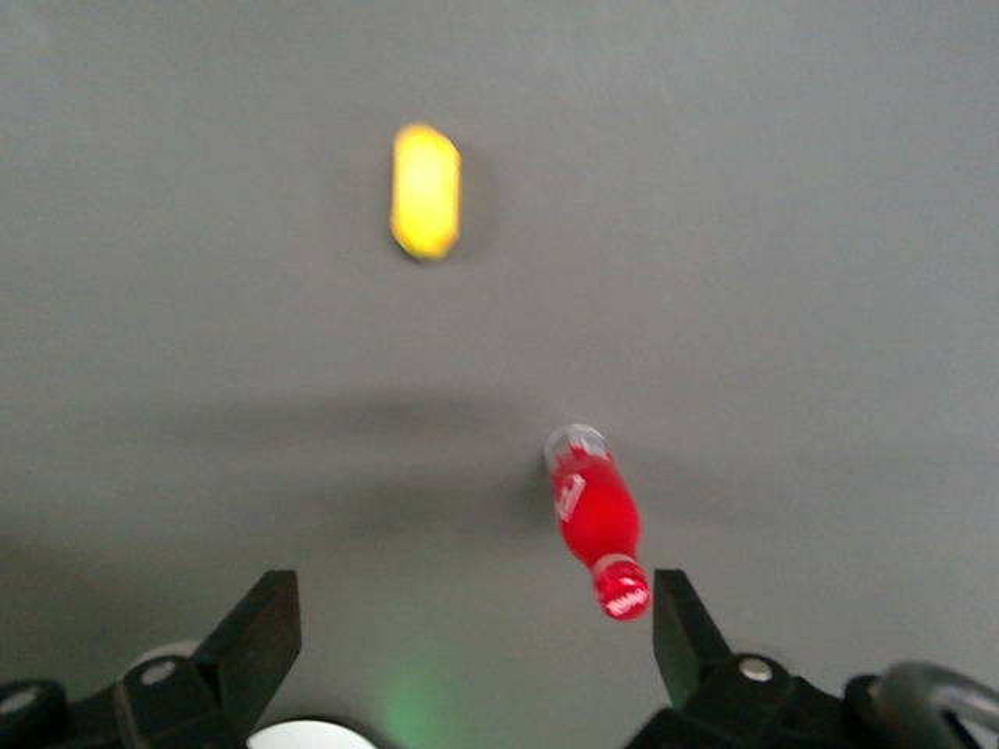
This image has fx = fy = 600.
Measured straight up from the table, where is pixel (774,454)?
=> Its height is 0.0 cm.
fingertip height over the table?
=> The drop is 31.2 cm.
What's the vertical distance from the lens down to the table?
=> The camera is at 44.7 cm.
